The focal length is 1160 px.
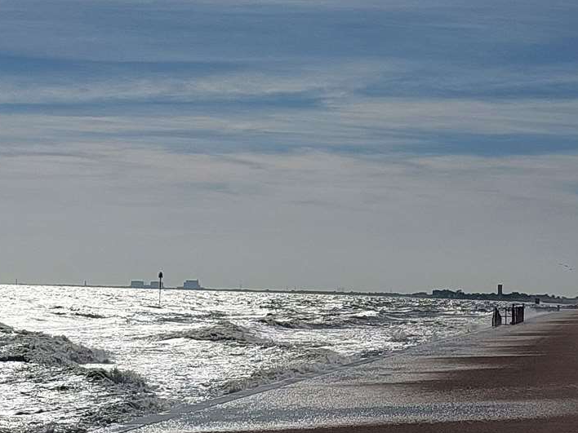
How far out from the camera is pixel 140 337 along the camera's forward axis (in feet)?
205

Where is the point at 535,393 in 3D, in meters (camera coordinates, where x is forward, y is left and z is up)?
(19.34, -4.14, -2.98)

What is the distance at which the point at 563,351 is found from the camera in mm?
34470

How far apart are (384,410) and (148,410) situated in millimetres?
5413

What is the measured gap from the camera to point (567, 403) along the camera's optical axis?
17472 millimetres

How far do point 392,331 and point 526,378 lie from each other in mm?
47462

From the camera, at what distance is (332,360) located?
35.8 metres

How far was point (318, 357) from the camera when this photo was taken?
37.9 metres

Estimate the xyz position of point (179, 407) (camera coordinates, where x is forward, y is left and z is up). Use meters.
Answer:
(19.50, 1.87, -3.25)

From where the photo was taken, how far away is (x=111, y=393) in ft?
81.5

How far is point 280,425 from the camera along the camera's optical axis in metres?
15.3

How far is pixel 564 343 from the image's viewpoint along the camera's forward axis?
3995cm

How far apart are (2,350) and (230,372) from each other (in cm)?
1341

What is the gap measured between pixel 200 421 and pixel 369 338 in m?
42.7

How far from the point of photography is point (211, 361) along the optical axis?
37689 mm

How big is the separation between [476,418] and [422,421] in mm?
746

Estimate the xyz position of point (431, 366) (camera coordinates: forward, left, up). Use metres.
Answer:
(28.07, -3.47, -3.66)
